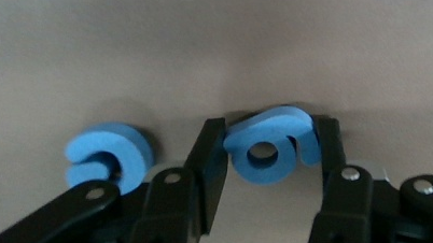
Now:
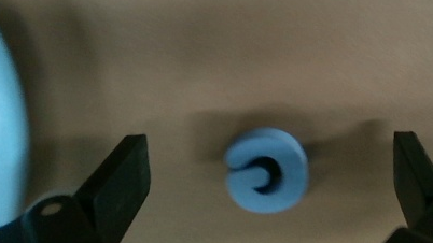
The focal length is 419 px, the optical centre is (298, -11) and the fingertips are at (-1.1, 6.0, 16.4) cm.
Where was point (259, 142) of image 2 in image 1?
[99, 137]
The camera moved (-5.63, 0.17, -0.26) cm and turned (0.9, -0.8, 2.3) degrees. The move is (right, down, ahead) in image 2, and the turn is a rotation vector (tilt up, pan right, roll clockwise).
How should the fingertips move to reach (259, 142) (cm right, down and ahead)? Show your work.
Same point in image 1: (99, 137)
Lens distortion: small
With the camera's turn undone = (99, 137) rotated by (-0.9, 0.8, -2.3) degrees = (111, 151)
Shift in x = 111 - 259 = -148 px
Pixels from centre = 111 - 298 = -187 px
Depth = (focal length · move right - pixels from centre · move ahead) / shift = (419 · (-5.63) - (-187) · (-0.26)) / (-148) = (-2358.97 - 48.62) / (-148) = -2407.59 / (-148) = 16.3 cm
Right of the camera = (x - centre x) · depth / focal length = (259 - 298) · 16.3 / 419 = -1.5 cm
Down from the camera = (y - centre y) · depth / focal length = (142 - (-11)) · 16.3 / 419 = 6.0 cm
Offset = (right, down, depth) - fingertips = (-1.5, 6.0, 16.3) - (-1.1, 6.0, 16.4) = (-0.4, 0.0, -0.1) cm
Between the fingers? yes
